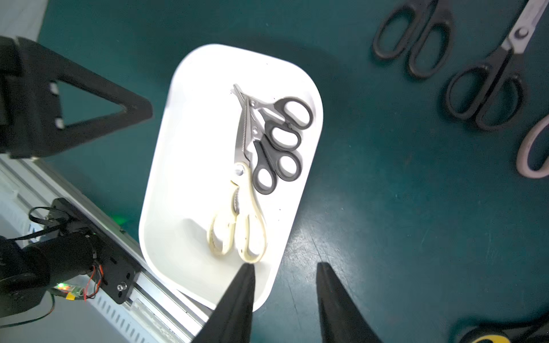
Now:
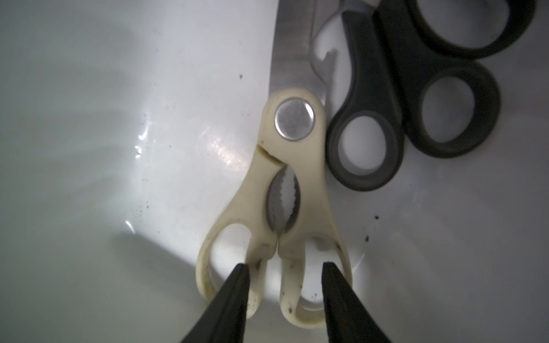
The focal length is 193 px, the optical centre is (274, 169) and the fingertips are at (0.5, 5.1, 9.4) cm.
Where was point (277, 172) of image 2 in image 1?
[236, 188]
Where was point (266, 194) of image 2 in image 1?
[233, 197]
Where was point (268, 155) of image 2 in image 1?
[233, 182]
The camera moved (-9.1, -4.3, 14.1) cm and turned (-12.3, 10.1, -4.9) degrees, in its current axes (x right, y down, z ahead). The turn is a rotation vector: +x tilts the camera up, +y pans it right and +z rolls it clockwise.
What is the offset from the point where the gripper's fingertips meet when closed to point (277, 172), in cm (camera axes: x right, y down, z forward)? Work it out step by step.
Same point in image 1: (236, 188)
Lens distortion: small
With the camera's turn undone = (236, 188) rotated by (12.3, -10.1, 4.9) degrees = (199, 141)
Disparity in x = 199 − 277 = -78 px
Pixels from centre = 199 − 274 = -75 px
Depth = (focal length × move right − pixels from centre × move ahead) ÷ disparity = (193 × (-9.1) − (-75) × 14.1) ÷ (-78) = (-1756.3 − (-1057.5)) ÷ (-78) = -698.8 ÷ (-78) = 9.0 cm
Right of the camera = (x − centre x) × depth ÷ focal length = (277 − 274) × 9.0 ÷ 193 = 0.1 cm
Down from the camera = (y − centre y) × depth ÷ focal length = (172 − 169) × 9.0 ÷ 193 = 0.1 cm
From the fingertips = (right, down, depth) − fingertips = (0.1, 0.1, 9.0) − (0.5, 5.1, 9.4) = (-0.4, -5.0, -0.4) cm
Would the fingertips close on that exact spot? no
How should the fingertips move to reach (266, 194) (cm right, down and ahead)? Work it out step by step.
Same point in image 1: (233, 197)
Lens distortion: small
With the camera's turn undone = (233, 197) rotated by (12.3, -10.1, 4.9) degrees = (195, 150)
Disparity in x = 195 − 266 = -71 px
Pixels from centre = 195 − 274 = -79 px
Depth = (focal length × move right − pixels from centre × move ahead) ÷ disparity = (193 × (-9.1) − (-79) × 14.1) ÷ (-71) = (-1756.3 − (-1113.9)) ÷ (-71) = -642.4 ÷ (-71) = 9.0 cm
Right of the camera = (x − centre x) × depth ÷ focal length = (266 − 274) × 9.0 ÷ 193 = -0.4 cm
Down from the camera = (y − centre y) × depth ÷ focal length = (194 − 169) × 9.0 ÷ 193 = 1.2 cm
From the fingertips = (right, down, depth) − fingertips = (-0.4, 1.2, 9.0) − (0.5, 5.1, 9.4) = (-0.9, -3.9, -0.4) cm
Would the fingertips close on that exact spot? no
